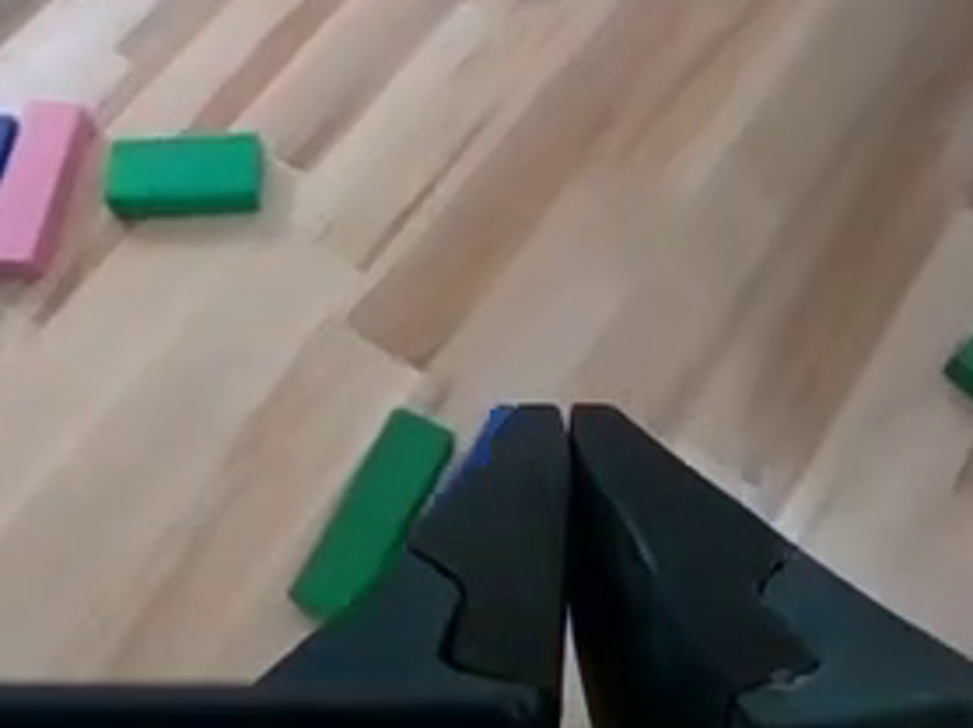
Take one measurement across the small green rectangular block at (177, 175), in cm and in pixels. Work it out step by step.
Real size: about 6.3 cm
Opposite edges: (105, 179), (262, 171)
Size in pixels = sqrt((262 - 105)^2 + (179 - 171)^2) = 157 px
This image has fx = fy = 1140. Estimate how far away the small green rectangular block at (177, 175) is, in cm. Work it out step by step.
Depth = focal length * real size / size in pixels = 1140 * 6.3 / 157 = 45.7 cm
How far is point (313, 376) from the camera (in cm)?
42.2
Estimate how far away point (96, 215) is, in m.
0.46
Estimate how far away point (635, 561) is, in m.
0.08
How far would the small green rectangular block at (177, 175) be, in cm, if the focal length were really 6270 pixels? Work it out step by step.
Depth = focal length * real size / size in pixels = 6270 * 6.3 / 157 = 251.6 cm
